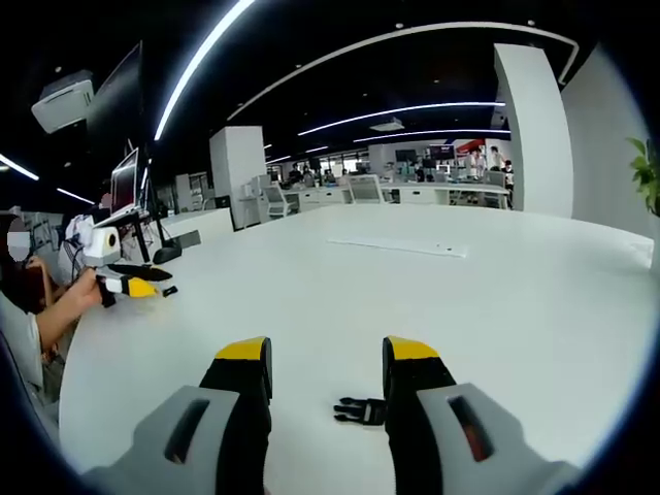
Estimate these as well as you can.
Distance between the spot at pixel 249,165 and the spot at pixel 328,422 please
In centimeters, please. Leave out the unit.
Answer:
533.6
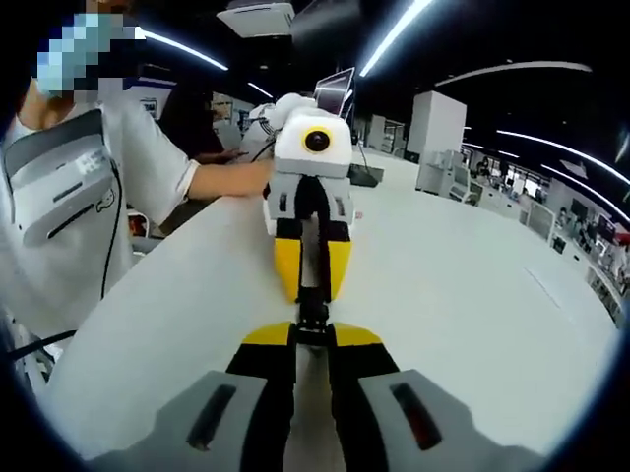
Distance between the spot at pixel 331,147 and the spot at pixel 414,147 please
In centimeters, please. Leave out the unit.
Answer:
520.2
